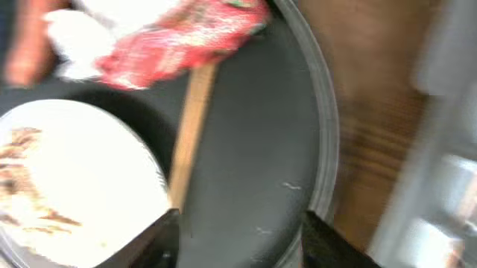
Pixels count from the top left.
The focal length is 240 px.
fingertip distance (the chopstick near (189, 127)): 132 millimeters
fingertip distance (the wrapper near (179, 41)): 146 millimeters
